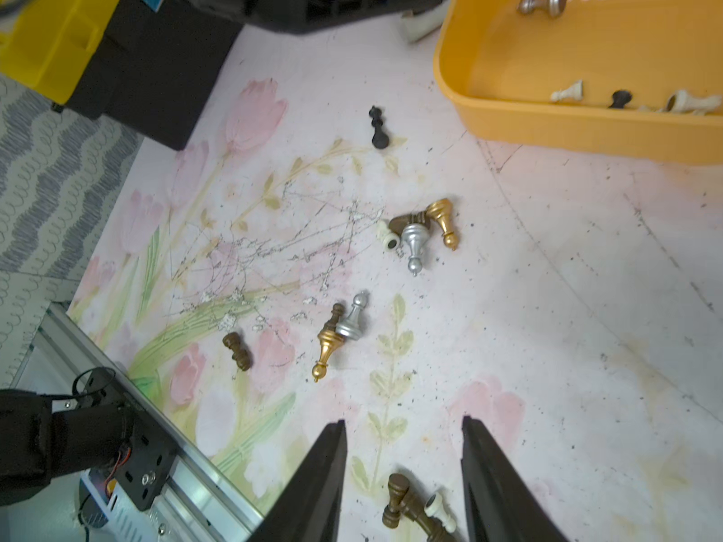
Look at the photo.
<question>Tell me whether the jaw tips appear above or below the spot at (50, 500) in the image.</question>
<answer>In the image, the jaw tips are above the spot at (50, 500).</answer>
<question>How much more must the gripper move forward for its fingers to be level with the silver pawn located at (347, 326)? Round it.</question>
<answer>About 16 centimetres, forward only.</answer>
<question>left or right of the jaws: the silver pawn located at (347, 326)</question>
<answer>I'd say left.</answer>
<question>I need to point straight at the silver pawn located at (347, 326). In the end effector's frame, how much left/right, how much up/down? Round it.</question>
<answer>Go 5 centimetres left and 8 centimetres down.</answer>
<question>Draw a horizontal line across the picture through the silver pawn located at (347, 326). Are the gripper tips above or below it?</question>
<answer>The gripper tips appear below the silver pawn located at (347, 326) in the picture.</answer>
